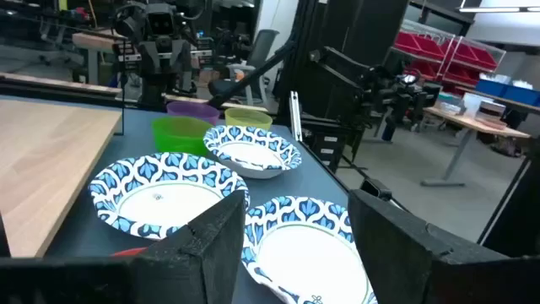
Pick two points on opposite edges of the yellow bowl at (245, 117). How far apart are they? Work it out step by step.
Physical span ≈ 11.8 cm
Opposite edges: (226, 115), (272, 121)
Apparent span = sqrt((272 - 226)^2 + (121 - 115)^2) = 46 px
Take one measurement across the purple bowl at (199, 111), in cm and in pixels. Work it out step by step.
Physical span ≈ 12.2 cm
Opposite edges: (167, 104), (218, 116)
Apparent span = sqrt((218 - 167)^2 + (116 - 104)^2) = 52 px
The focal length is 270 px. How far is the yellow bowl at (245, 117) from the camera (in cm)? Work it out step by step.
Depth = focal length * physical span / apparent span = 270 * 11.8 / 46 = 69.3 cm
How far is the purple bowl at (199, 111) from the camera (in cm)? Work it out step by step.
Depth = focal length * physical span / apparent span = 270 * 12.2 / 52 = 63.3 cm
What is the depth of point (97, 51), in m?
1.73
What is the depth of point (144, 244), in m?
0.30
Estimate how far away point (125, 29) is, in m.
0.51
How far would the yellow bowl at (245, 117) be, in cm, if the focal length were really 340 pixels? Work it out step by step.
Depth = focal length * physical span / apparent span = 340 * 11.8 / 46 = 87.2 cm
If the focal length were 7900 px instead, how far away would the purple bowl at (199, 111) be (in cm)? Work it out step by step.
Depth = focal length * physical span / apparent span = 7900 * 12.2 / 52 = 1853.5 cm
